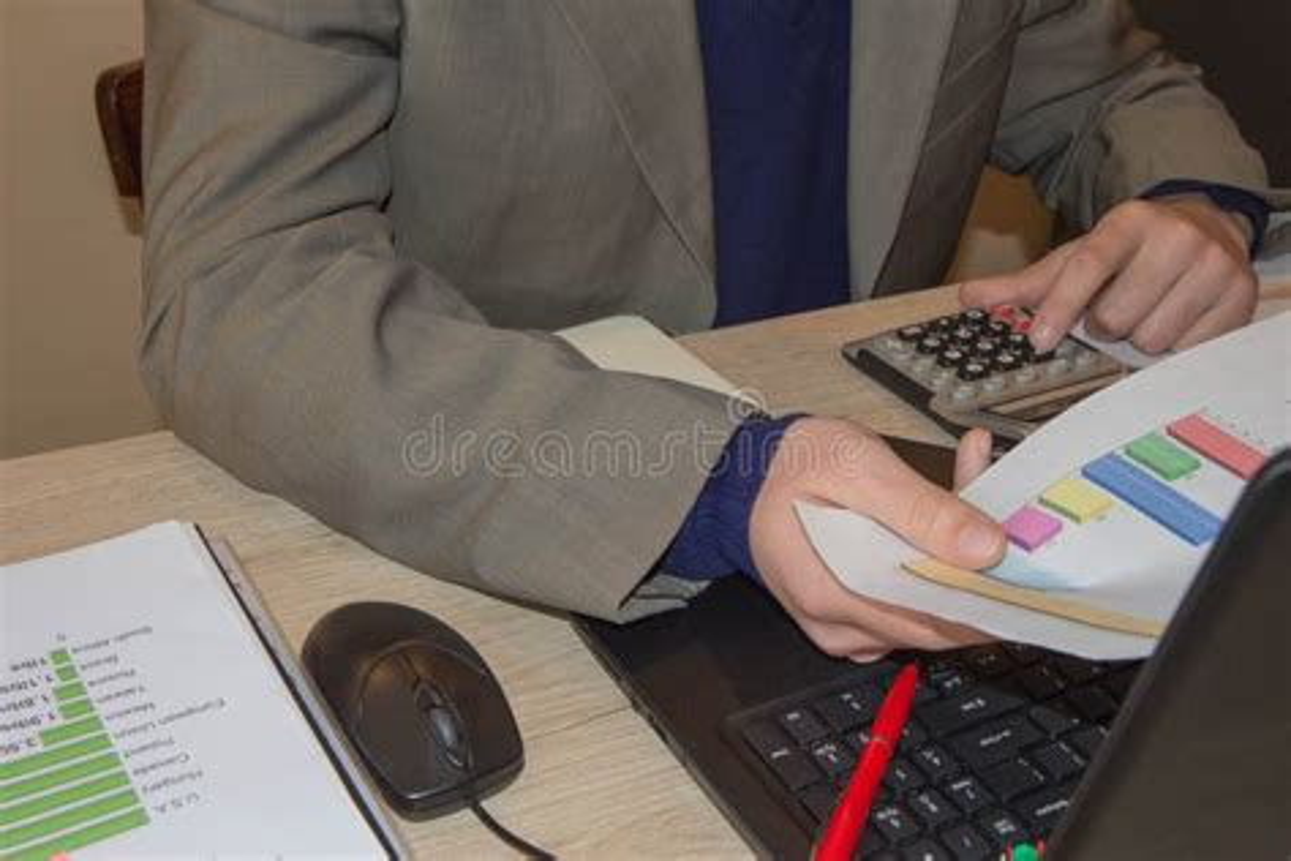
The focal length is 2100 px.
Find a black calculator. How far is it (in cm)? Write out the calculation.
Pixel: (984, 371)
Opposite edges: (842, 352), (1128, 371)
Apparent size = sqrt((1128 - 842)**2 + (371 - 352)**2) = 287 px
Real size ~ 15.0 cm
Depth = focal length * real size / apparent size = 2100 * 15.0 / 287 = 109.8 cm
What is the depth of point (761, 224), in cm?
133.2
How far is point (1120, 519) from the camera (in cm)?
77.5
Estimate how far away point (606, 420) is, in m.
0.93
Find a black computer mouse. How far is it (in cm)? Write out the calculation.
Pixel: (415, 707)
Opposite edges: (333, 611), (488, 791)
Apparent size = sqrt((488 - 333)**2 + (791 - 611)**2) = 238 px
Real size ~ 9.5 cm
Depth = focal length * real size / apparent size = 2100 * 9.5 / 238 = 83.8 cm
